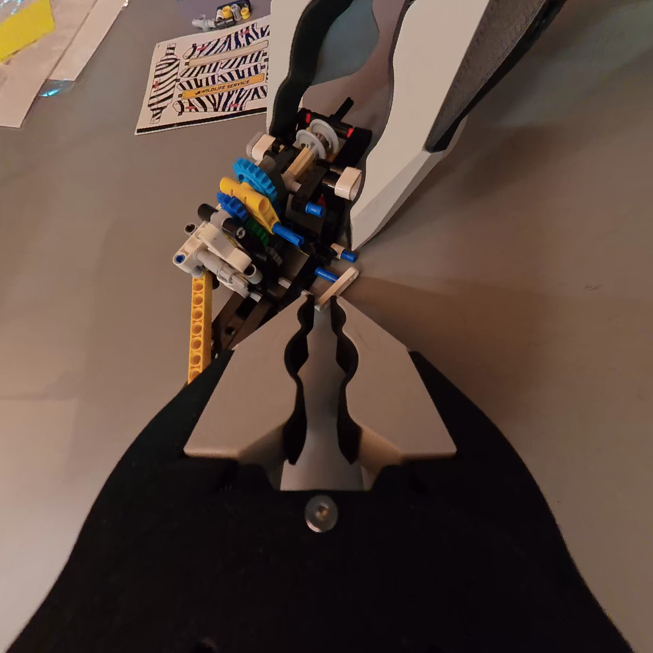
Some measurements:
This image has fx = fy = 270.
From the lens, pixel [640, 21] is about 0.162 m away.
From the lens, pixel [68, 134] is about 0.249 m away.
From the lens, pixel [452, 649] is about 0.037 m away.
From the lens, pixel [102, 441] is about 0.167 m away.
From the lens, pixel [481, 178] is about 0.159 m away.
